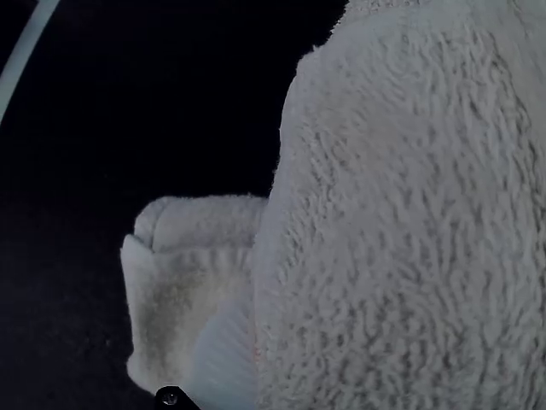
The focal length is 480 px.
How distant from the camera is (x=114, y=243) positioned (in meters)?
0.27

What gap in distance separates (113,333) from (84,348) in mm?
34

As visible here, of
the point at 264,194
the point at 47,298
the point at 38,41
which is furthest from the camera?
the point at 38,41

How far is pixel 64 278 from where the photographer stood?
29.6 cm

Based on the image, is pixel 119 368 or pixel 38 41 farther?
pixel 38 41

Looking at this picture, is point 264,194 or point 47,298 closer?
point 264,194

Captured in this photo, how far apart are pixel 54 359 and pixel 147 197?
0.454 ft

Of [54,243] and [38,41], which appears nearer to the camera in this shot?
[54,243]

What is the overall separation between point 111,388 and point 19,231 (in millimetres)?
197

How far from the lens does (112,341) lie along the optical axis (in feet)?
0.82

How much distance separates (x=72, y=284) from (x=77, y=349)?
0.152 feet

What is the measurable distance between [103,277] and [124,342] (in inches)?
1.84

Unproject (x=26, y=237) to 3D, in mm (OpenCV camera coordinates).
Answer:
(-216, 20, 348)

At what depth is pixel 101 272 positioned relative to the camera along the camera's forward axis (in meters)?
0.27

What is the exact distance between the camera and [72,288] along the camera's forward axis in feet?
0.94

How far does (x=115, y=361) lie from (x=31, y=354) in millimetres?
114

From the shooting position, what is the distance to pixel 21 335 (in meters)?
0.31

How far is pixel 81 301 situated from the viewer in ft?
0.91

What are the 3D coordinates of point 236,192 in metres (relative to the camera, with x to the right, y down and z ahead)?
(-0.021, -0.010, 0.230)

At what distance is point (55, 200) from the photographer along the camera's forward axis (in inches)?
13.12

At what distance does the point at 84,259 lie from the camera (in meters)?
0.29

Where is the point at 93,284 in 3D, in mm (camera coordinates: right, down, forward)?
(-118, 44, 275)

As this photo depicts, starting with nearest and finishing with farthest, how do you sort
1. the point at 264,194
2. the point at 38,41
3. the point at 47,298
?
the point at 264,194, the point at 47,298, the point at 38,41
